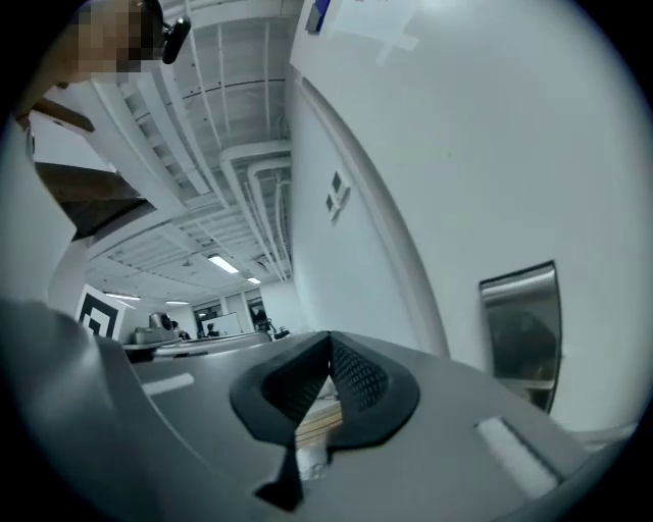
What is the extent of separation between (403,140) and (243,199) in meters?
1.38

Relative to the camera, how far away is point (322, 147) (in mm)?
471

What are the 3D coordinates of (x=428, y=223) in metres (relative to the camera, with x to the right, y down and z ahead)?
(0.105, -0.032, 0.148)

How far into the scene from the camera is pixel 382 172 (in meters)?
0.19

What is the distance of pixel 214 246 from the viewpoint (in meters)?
2.09

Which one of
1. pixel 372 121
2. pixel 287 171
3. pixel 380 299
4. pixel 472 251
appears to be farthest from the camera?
pixel 287 171

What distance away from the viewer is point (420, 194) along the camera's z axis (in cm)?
14.7

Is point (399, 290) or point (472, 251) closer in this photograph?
point (472, 251)

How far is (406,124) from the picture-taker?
130 millimetres

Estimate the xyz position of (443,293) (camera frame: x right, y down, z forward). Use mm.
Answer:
(125, 44, 145)

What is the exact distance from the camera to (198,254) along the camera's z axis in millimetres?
1902

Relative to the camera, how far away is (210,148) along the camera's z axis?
0.88 metres

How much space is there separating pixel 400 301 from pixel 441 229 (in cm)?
21.9

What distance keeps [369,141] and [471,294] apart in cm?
22.7

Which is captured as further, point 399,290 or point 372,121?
point 399,290

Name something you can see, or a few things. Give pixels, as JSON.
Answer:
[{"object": "plate", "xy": [523, 332]}]

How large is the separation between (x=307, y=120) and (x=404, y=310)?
0.76 meters

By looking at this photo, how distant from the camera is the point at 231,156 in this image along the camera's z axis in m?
0.79
